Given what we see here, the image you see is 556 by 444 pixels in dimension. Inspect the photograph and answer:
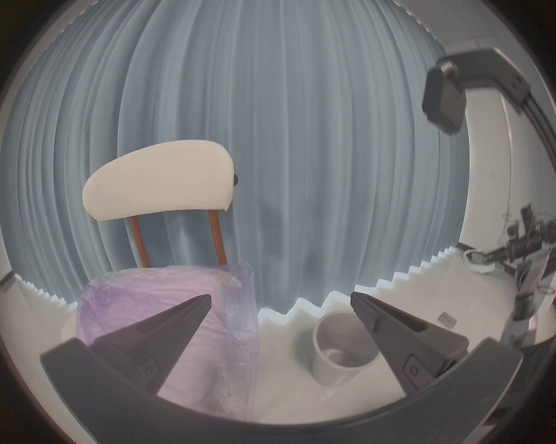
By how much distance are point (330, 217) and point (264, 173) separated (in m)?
0.35

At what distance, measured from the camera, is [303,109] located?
20.67 inches

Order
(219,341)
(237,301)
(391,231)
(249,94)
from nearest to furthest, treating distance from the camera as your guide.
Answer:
(219,341) < (237,301) < (249,94) < (391,231)

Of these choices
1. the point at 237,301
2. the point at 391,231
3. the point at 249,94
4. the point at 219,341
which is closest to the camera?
the point at 219,341

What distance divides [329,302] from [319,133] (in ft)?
3.28

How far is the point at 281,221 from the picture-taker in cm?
65.7

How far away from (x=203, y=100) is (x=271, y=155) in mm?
357

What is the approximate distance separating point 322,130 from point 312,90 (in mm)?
188

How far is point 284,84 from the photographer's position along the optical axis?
1.511ft

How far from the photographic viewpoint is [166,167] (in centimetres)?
34.8

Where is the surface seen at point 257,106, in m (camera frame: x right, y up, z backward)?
(-0.082, 0.453, -0.494)

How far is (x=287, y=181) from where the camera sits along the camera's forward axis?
1.923 ft

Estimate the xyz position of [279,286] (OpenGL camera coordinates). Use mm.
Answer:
(4, -343, -775)

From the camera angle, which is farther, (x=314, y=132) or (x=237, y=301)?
(x=314, y=132)

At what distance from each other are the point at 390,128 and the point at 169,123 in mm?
987

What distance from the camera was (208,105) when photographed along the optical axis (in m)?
0.46

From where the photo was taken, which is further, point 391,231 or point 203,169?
point 391,231

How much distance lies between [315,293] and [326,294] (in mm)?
67

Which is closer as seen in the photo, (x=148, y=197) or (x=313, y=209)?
(x=148, y=197)

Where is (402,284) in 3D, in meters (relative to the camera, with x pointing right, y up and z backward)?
(1.007, -0.504, -0.947)

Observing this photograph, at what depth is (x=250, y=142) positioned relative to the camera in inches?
21.15

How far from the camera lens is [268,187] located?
60.4cm

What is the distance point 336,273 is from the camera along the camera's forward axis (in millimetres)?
889
